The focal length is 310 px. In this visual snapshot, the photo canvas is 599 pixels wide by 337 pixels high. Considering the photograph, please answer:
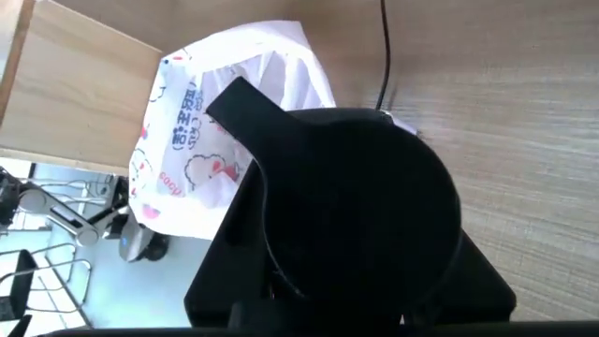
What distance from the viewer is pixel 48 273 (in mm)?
2957

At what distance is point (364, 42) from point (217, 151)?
29.5 cm

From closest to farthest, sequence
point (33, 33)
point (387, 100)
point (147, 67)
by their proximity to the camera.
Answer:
point (387, 100) → point (33, 33) → point (147, 67)

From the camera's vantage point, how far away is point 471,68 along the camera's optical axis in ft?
0.992

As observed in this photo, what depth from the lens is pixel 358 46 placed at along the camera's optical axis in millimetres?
394

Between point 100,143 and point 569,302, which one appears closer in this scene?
point 569,302

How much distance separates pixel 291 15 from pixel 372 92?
0.726 ft

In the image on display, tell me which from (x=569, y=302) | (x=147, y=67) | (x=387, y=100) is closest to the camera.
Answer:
(x=569, y=302)

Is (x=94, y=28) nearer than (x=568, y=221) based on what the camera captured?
No

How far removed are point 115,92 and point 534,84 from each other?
2.598 ft

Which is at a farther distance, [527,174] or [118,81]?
[118,81]

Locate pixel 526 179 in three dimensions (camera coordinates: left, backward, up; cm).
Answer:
(-19.5, -25.8, -1.1)

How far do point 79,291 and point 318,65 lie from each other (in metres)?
3.327

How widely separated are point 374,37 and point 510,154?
208 mm

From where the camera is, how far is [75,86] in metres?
0.667

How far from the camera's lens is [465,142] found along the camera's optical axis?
29.3 cm

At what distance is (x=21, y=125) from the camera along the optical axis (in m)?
0.622

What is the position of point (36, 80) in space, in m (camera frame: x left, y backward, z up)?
(0.535, -0.623, 0.177)

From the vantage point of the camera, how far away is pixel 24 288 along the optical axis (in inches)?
89.58

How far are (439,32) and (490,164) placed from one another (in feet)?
0.509

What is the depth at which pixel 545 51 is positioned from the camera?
0.266 metres

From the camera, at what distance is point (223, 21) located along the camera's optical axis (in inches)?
24.67

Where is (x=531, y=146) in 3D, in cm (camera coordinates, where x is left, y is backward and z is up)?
(-20.0, -26.0, 1.7)
